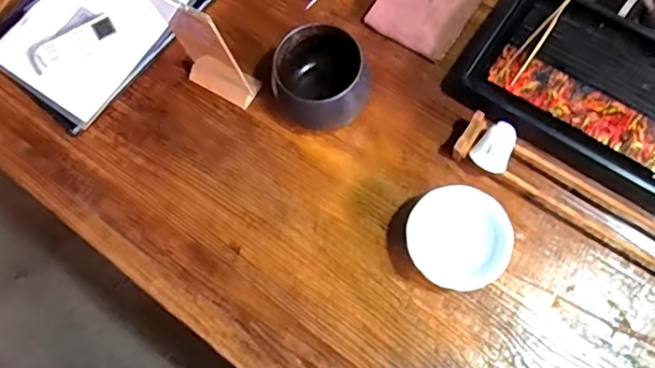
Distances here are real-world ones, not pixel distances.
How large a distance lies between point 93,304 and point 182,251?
0.912 m

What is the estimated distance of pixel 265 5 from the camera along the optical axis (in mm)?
857

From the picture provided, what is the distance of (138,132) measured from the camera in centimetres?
81.6

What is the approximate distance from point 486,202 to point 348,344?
0.811ft

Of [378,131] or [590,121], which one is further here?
[378,131]

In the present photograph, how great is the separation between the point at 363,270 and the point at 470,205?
0.532 ft

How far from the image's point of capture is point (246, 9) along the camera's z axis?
0.851 meters

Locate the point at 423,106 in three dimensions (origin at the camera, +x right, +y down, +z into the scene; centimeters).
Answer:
(13.6, -11.0, 77.8)

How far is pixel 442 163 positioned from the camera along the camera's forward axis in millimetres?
753

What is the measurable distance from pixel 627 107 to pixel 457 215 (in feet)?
0.868

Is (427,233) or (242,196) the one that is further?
(242,196)

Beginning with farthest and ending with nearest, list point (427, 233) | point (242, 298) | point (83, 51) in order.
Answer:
point (83, 51) > point (242, 298) > point (427, 233)

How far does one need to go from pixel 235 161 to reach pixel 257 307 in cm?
20.3

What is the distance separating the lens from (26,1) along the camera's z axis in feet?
2.829

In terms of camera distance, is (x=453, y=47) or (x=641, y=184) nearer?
(x=641, y=184)

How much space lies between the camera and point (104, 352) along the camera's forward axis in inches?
58.82

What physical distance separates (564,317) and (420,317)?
0.595ft

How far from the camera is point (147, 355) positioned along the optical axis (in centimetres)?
147.5

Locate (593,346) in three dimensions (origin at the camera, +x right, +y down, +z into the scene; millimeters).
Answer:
(329, 200, 688)

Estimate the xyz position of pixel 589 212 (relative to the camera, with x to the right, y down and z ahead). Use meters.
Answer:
(0.344, 0.037, 0.722)

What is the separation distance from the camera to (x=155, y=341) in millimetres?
1481

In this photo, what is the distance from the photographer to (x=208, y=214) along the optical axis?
77.0 cm

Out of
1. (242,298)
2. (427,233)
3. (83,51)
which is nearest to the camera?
(427,233)
